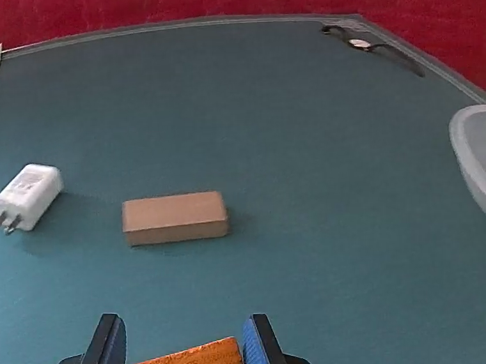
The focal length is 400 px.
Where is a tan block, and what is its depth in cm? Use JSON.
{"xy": [174, 218], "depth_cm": 22.8}
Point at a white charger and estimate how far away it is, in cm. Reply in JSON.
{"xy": [27, 197], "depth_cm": 23.4}
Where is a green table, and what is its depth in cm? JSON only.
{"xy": [345, 221], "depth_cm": 23.9}
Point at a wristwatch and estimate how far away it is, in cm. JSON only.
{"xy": [368, 46], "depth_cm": 46.7}
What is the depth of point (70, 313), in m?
0.197
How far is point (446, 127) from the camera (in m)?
0.327
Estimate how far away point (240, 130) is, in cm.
31.9
